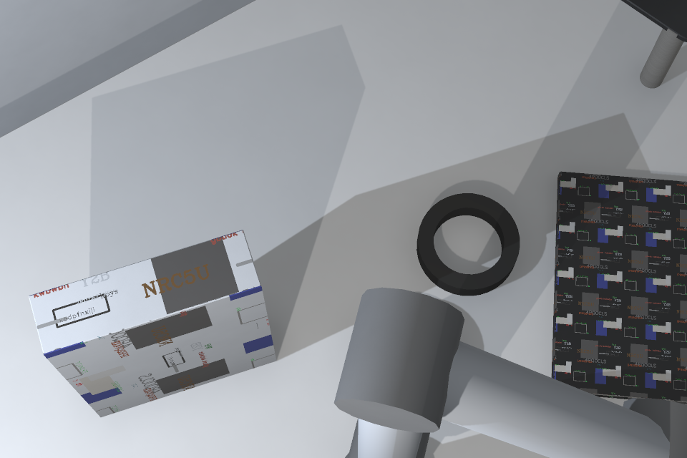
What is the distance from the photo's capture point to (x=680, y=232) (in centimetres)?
135.6

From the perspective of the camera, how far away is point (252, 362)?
1.293 metres

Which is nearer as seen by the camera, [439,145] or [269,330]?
[269,330]

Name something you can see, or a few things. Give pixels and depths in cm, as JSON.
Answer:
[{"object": "box", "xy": [157, 325], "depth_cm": 107.6}]

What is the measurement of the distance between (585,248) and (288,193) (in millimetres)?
330

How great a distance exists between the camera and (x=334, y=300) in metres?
1.344

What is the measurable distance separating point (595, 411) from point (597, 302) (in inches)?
19.75

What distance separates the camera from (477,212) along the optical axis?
1.364 metres

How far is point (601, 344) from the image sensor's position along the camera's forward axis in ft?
4.308

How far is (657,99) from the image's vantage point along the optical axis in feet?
4.677

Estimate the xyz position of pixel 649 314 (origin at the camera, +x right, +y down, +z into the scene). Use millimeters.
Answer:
(324, 91, 1324)

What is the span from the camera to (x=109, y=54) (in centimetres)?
153.0

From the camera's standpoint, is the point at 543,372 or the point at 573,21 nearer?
the point at 543,372

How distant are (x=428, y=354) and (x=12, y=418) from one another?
2.255 ft

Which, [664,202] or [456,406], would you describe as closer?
[456,406]

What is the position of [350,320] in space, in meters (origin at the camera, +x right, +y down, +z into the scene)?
(0.007, 0.098, 1.336)

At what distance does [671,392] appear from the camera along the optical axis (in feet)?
4.251

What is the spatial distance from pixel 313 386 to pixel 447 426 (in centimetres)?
14.6
